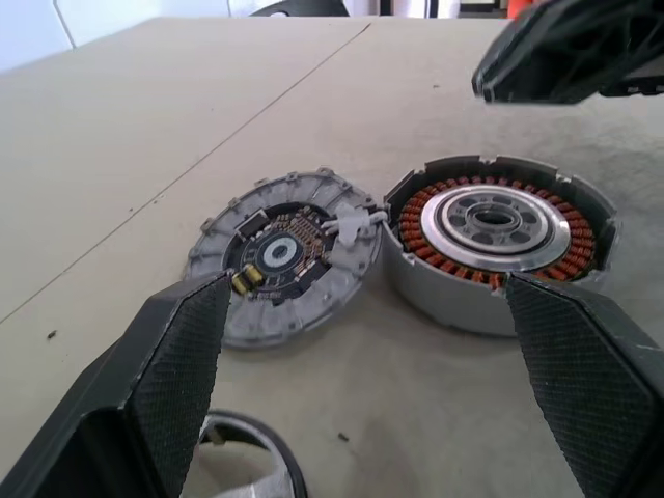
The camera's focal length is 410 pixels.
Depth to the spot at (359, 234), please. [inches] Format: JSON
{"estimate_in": 6.7}
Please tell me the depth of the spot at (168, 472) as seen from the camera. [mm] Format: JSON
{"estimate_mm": 65}
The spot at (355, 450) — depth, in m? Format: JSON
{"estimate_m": 0.131}
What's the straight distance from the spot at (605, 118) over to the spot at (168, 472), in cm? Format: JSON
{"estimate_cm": 34.7}
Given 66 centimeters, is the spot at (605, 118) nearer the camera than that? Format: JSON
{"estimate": true}
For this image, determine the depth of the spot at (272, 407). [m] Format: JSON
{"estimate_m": 0.145}
